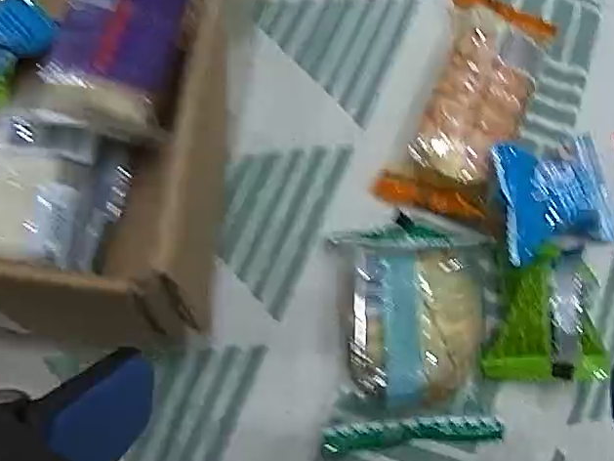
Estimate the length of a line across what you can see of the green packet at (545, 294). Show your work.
Actual span ~ 4.7 cm
Opposite edges: (544, 379), (546, 244)
Span in pixels = sqrt((546 - 544)**2 + (379 - 244)**2) = 135 px
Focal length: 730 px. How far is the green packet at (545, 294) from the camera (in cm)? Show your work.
Depth = focal length * actual span / span in pixels = 730 * 4.7 / 135 = 25.4 cm
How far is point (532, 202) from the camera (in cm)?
25.3
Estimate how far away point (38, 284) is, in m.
0.143
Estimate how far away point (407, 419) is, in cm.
23.8
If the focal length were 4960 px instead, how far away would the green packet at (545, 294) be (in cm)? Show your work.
Depth = focal length * actual span / span in pixels = 4960 * 4.7 / 135 = 172.7 cm
